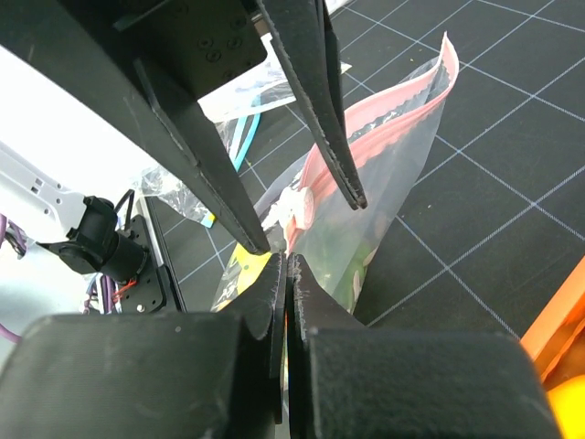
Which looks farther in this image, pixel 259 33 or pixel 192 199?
pixel 192 199

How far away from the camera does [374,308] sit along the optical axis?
374 mm

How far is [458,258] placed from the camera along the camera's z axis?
36.2 centimetres

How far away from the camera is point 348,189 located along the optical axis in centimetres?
12.9

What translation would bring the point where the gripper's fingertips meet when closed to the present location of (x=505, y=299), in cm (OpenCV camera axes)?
(19.8, 5.6, 17.7)

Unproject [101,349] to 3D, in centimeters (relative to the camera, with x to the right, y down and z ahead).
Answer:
(-1.7, 1.2, 3.2)

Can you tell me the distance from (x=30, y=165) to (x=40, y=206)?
1.74 inches

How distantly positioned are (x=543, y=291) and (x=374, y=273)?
0.155 m

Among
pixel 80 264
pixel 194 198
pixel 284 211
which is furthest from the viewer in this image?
pixel 194 198

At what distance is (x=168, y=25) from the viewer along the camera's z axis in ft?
0.406

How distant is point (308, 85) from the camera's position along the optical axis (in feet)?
0.359

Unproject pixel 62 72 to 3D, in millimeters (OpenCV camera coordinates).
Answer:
(-64, -40, 98)

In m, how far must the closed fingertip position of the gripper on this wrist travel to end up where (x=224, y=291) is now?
0.329

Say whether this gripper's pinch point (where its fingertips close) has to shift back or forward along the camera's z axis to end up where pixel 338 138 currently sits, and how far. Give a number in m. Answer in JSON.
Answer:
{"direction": "back", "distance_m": 0.032}

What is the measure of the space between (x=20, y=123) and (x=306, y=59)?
2.401 ft

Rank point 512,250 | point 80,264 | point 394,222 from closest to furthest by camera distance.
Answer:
point 512,250
point 394,222
point 80,264

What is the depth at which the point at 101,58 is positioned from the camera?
9.8 centimetres

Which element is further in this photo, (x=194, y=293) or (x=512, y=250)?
(x=194, y=293)

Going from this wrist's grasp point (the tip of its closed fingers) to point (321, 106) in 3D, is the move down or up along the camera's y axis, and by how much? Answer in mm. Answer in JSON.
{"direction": "up", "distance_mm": 53}

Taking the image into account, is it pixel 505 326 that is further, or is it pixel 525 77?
pixel 525 77

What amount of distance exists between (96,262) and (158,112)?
438mm

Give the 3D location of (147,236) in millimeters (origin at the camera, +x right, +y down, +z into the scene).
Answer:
(-238, 28, 581)

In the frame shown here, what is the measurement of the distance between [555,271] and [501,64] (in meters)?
0.287

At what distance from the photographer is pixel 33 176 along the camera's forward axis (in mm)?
383

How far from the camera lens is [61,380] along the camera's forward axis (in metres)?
0.030

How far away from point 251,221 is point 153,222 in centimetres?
51.3

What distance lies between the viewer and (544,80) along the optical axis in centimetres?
42.1
